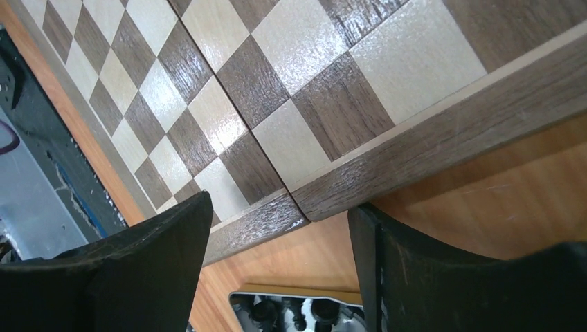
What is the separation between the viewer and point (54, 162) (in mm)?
348

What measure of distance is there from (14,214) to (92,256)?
66.5cm

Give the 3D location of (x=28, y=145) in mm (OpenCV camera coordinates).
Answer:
(-334, -24, 375)

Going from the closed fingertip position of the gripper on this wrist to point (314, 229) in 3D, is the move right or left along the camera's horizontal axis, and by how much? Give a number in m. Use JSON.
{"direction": "right", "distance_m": 0.020}

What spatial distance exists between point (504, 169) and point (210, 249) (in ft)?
0.535

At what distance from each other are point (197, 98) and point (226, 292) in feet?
0.563

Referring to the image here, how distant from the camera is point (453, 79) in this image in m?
0.089

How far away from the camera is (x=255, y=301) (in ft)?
0.686

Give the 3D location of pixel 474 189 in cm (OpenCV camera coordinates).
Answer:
(7.4, 1.0, 11.8)

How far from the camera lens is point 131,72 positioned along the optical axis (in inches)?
6.76

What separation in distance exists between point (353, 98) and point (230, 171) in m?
0.077

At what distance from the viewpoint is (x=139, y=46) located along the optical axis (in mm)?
159

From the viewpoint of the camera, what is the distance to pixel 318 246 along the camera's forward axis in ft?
0.571

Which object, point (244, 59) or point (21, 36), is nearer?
point (244, 59)

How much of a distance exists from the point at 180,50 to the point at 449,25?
117 millimetres

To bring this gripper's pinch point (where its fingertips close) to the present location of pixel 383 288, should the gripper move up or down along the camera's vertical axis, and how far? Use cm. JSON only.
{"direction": "down", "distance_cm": 2.1}

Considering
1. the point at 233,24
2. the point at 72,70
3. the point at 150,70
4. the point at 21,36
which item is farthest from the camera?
the point at 21,36

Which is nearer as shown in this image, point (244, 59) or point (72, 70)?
point (244, 59)

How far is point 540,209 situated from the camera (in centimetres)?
10.8

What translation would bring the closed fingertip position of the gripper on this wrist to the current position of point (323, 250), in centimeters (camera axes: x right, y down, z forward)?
(2.5, 3.2, 2.3)

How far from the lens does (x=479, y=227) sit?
0.122 metres

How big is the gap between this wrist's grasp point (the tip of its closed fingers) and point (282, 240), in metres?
0.050

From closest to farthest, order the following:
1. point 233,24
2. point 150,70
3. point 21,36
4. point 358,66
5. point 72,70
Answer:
point 358,66 → point 233,24 → point 150,70 → point 72,70 → point 21,36

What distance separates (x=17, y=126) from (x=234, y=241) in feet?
1.245

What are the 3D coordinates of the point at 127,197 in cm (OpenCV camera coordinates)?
(-15.8, 3.2, 28.6)

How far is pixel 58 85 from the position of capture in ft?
0.925

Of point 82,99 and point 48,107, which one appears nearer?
point 82,99
